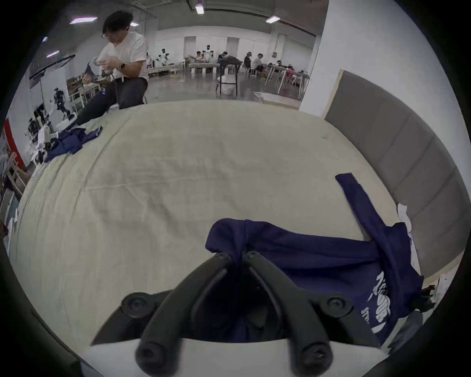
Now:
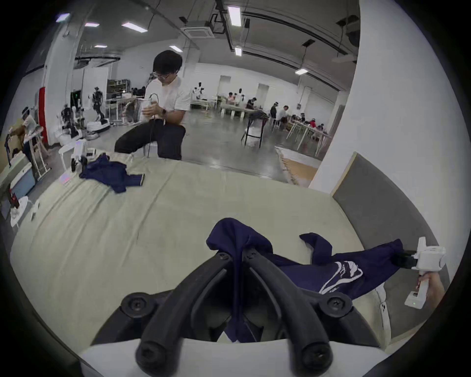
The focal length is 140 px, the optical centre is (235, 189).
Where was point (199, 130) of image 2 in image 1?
[170, 92]
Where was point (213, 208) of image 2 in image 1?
[176, 129]
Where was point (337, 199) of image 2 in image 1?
[332, 121]
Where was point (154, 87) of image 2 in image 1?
[107, 51]
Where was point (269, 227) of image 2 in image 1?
[253, 137]
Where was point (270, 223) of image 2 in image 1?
[254, 134]
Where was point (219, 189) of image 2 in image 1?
[185, 113]
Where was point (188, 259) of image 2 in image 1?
[139, 187]
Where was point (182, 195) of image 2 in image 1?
[140, 127]
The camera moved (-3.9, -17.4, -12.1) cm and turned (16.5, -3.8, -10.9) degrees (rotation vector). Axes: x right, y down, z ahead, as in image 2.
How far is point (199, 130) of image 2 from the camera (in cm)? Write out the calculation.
Match in image 1: (170, 92)
Lens distortion: too large to triangulate
Depth by eye ~ 323.6 cm
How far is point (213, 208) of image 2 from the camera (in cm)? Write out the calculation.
Match in image 1: (176, 129)
Lens distortion: too large to triangulate
Depth by eye ~ 55.1 cm
